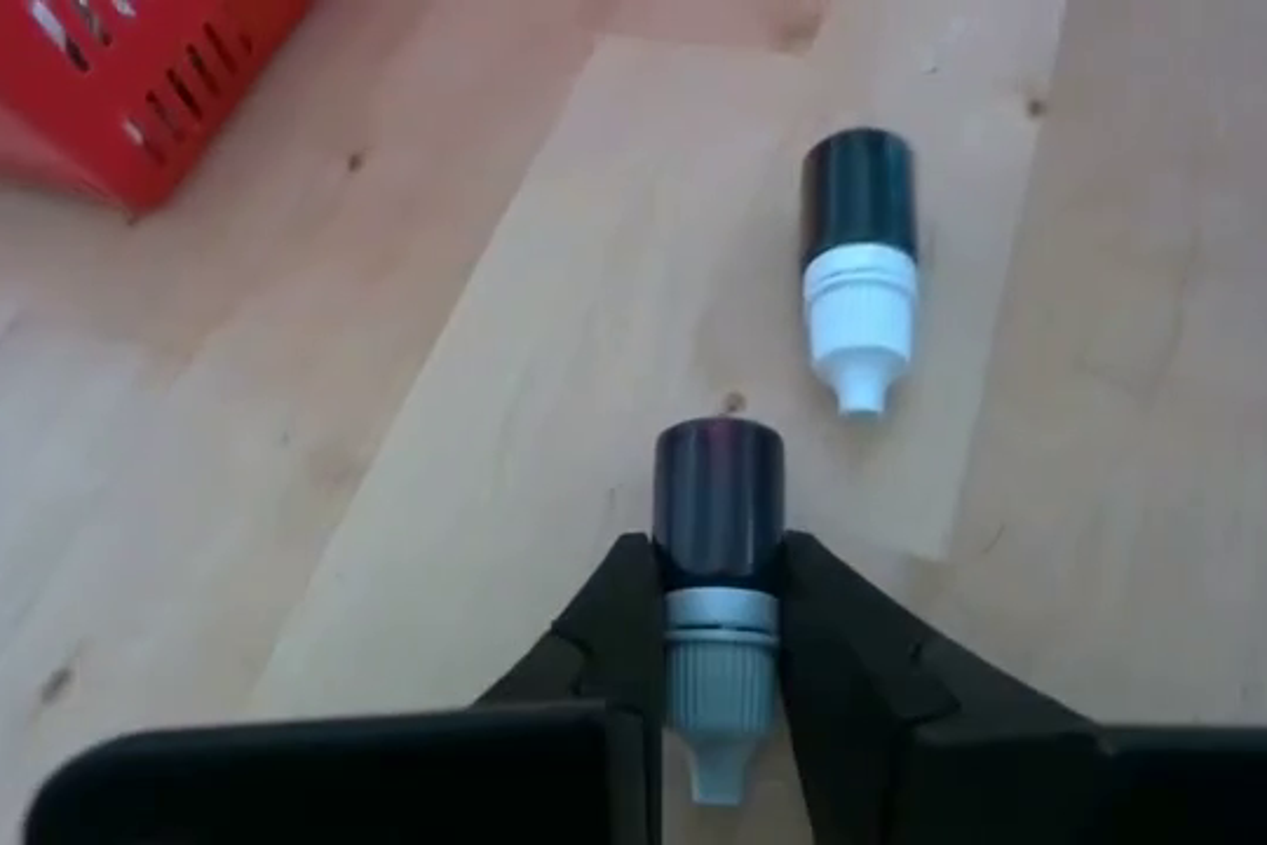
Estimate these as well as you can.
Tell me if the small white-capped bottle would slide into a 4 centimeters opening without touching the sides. Yes
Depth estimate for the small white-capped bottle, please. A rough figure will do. 11 centimeters
